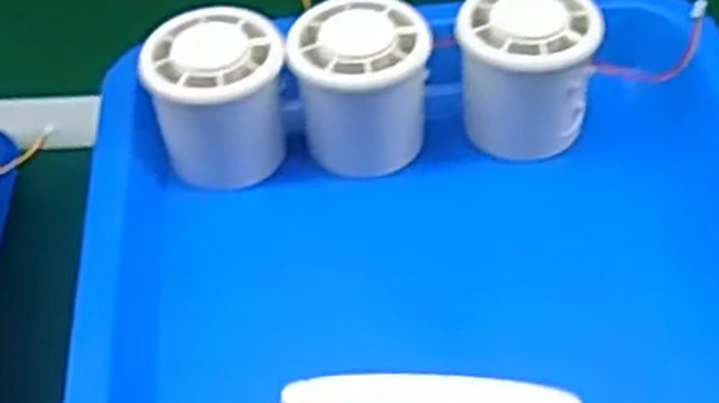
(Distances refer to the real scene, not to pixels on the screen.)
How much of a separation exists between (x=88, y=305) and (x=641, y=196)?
0.214 m

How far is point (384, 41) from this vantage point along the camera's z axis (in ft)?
1.381

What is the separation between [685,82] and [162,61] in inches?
8.34

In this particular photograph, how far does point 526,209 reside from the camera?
0.426 meters

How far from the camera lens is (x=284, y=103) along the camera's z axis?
17.46 inches

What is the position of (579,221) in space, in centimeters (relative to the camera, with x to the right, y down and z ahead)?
(8.6, 0.8, 41.7)

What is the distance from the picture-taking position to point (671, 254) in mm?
396

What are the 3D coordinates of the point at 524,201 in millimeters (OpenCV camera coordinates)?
(67, 0, 428)

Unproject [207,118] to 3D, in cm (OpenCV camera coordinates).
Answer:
(-5.9, -3.3, 41.4)

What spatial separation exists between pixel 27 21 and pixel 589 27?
975 millimetres

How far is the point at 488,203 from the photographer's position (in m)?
0.431

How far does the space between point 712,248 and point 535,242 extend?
0.216 feet

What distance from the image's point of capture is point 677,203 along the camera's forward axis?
0.407 m

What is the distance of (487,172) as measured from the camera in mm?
442

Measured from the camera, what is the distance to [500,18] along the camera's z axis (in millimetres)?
426

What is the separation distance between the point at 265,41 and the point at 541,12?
0.112m

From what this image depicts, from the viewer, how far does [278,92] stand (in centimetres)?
43.8

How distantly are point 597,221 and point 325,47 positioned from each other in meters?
0.127
